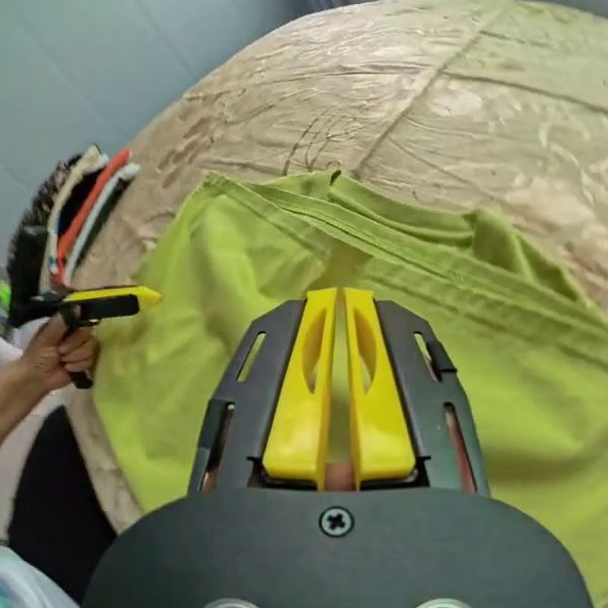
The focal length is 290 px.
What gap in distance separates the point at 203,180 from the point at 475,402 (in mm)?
518

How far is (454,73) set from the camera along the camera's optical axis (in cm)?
35.9

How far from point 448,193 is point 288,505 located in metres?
0.319

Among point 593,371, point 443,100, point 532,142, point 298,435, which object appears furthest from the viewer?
point 443,100

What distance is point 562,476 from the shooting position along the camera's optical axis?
127 millimetres

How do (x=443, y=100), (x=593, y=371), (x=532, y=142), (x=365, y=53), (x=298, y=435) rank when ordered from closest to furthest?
1. (x=298, y=435)
2. (x=593, y=371)
3. (x=532, y=142)
4. (x=443, y=100)
5. (x=365, y=53)

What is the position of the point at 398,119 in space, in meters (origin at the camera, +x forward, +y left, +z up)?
(0.357, -0.131, 0.276)

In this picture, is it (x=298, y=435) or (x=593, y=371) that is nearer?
(x=298, y=435)

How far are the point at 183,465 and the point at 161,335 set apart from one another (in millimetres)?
165

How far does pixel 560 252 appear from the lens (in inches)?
7.73

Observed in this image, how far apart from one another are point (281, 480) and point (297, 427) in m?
0.014

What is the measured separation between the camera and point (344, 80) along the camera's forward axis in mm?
484

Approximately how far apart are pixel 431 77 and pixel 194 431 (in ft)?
2.083

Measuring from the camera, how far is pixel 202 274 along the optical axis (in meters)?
0.368

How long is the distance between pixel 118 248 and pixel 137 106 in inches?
56.05

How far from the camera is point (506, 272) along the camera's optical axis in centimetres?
21.0

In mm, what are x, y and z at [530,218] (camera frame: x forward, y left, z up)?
(221, -226, 89)

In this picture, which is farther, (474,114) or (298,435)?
(474,114)

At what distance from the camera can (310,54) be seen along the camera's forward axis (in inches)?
25.80

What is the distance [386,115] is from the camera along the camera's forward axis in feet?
1.213

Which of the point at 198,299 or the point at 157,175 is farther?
the point at 157,175

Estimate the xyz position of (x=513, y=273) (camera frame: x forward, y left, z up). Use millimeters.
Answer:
(206, -182, 28)

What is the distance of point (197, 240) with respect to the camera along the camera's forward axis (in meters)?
0.401
